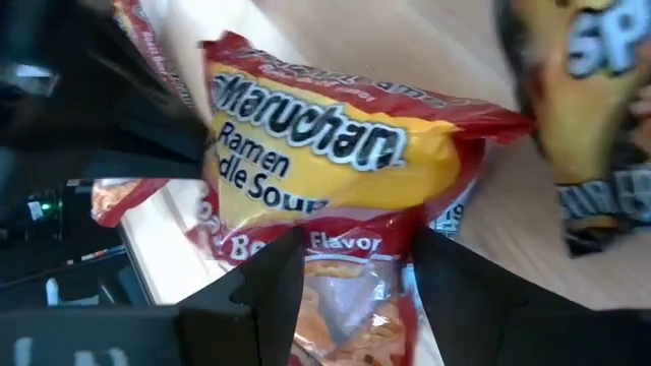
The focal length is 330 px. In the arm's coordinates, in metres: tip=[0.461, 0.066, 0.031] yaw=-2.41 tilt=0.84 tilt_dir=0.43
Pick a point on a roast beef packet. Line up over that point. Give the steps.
Roast beef packet: at (346, 174)
Spot straight below the gripper: (362, 242)
Offset right in the picture ≈ 0.009 m (measured in the arm's xy plane; from this camera angle, the point appears left of the landing spot)
Offset up in the picture ≈ 0.025 m
Picture right, in the arm's axes = (cos(yaw), sin(yaw)) = (cos(-2.41), sin(-2.41)) = (-0.744, -0.668)
Picture up, in the arm's axes = (-sin(yaw), cos(yaw)) = (0.668, -0.744)
Move = offset right × picture right + offset up × picture up = 0.009 × (-0.744, -0.668) + 0.025 × (0.668, -0.744) = (0.010, -0.025) m
New position = tip + move = (0.461, 0.066) + (0.010, -0.025) = (0.471, 0.041) m
Distance to move = √(0.010² + (-0.025)²) = 0.027 m
Lined up already (within 0.02 m)? 0.027 ≥ 0.02, so no
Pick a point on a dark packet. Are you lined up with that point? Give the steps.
Dark packet: at (589, 112)
Spot straight below the gripper: (362, 242)
Offset right in the picture ≈ 0.057 m
Offset up in the picture ≈ 0.038 m
Picture right, in the arm's axes = (cos(yaw), sin(yaw)) = (cos(-2.41), sin(-2.41)) = (-0.744, -0.668)
Picture up, in the arm's axes = (-sin(yaw), cos(yaw)) = (0.668, -0.744)
Move = offset right × picture right + offset up × picture up = 0.057 × (-0.744, -0.668) + 0.038 × (0.668, -0.744) = (-0.017, -0.066) m
New position = tip + move = (0.461, 0.066) + (-0.017, -0.066) = (0.444, 0.000) m
Distance to move = √((-0.017)² + (-0.066)²) = 0.068 m
Lined up (within 0.02 m)? 0.068 ≥ 0.02, so no
